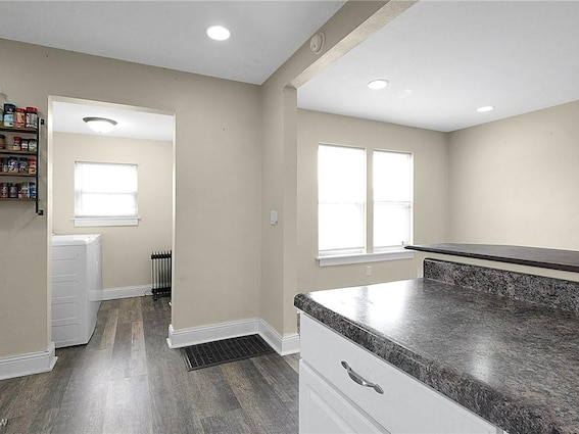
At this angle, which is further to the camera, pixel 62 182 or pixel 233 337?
pixel 62 182

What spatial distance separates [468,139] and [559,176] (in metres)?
1.29

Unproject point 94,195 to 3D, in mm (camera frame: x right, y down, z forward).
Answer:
(-2856, -313, 4443)

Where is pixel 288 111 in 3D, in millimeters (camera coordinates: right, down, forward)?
(-12, -927, 2744)

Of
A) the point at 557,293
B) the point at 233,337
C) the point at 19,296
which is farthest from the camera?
the point at 233,337

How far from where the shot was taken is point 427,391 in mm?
698

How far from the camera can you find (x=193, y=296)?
289cm

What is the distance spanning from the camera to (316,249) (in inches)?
157

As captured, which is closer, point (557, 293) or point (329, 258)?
point (557, 293)

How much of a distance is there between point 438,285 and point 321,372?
68 centimetres

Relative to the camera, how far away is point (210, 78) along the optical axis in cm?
294

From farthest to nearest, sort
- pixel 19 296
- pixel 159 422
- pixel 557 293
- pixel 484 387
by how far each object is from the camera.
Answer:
pixel 19 296, pixel 159 422, pixel 557 293, pixel 484 387

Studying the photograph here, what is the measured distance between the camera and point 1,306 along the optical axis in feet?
7.37

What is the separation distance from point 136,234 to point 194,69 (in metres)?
2.86

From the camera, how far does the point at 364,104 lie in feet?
12.3

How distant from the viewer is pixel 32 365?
2.30 m

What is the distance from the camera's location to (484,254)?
4.26 feet

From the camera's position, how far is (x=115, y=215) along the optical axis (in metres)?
4.55

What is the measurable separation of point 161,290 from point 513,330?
458 centimetres

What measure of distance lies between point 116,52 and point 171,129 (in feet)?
5.64

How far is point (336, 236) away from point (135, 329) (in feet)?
8.62

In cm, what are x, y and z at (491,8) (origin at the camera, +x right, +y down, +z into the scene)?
(128, -132, 202)
